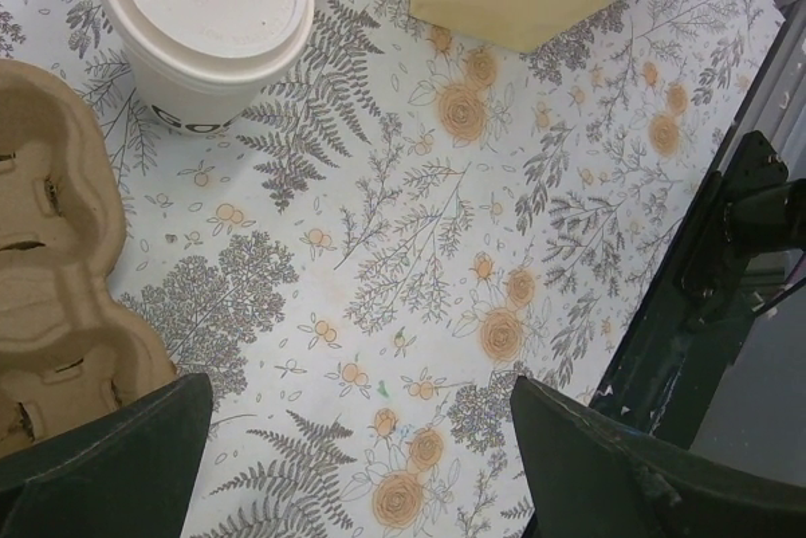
> Of the two upright gridlines in a rule-of-thirds overlay, which one, left or right, is closer to the white lid at (229,28)? Return JSON.
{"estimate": "left"}
> If the image were rotated by four quarter turns, would the white lid at (229,28) sit on the right or left? Return JSON.
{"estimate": "left"}
